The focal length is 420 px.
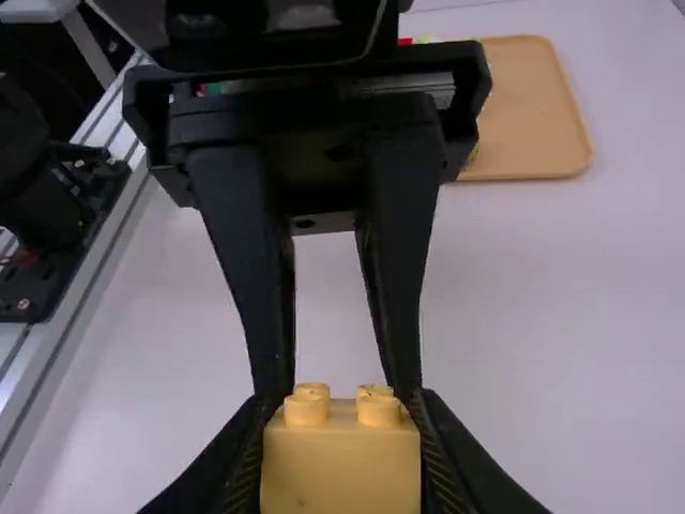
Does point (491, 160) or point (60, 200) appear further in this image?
point (491, 160)

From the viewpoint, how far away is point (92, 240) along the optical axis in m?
0.413

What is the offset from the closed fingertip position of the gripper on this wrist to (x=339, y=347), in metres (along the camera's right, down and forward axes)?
(-0.004, 0.036, 0.255)

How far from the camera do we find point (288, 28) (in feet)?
0.262

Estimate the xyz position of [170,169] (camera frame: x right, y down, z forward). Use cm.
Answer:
(-4.8, -2.5, 11.5)

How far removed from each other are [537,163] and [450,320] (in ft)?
0.682

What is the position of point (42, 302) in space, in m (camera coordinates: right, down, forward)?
(-0.261, 0.035, 0.359)

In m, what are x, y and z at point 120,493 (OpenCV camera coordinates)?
(-0.165, 0.171, 0.307)

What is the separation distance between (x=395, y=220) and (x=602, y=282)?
1.036 feet

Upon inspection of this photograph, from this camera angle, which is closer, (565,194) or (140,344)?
(140,344)

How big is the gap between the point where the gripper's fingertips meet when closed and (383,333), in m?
0.024

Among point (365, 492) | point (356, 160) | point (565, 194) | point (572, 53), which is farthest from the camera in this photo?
point (572, 53)

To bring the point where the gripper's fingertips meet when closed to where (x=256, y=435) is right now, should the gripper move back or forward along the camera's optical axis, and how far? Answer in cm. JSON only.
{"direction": "back", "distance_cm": 2.0}

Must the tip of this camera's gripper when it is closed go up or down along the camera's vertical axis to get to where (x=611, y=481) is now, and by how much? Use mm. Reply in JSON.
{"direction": "down", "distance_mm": 106}

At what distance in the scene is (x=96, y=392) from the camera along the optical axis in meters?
0.357

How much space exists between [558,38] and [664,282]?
397 millimetres

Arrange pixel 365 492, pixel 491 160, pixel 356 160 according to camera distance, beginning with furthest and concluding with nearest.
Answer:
pixel 491 160 → pixel 356 160 → pixel 365 492

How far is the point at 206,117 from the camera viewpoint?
0.107 metres

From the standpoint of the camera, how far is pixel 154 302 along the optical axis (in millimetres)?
405

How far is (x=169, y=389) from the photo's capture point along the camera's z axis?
350mm

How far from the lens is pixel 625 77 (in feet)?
1.643

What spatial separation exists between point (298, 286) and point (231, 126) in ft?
0.956

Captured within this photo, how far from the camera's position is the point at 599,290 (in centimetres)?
34.5

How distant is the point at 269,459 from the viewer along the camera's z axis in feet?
0.269

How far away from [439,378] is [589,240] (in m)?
0.191

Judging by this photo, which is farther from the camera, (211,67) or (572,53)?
(572,53)
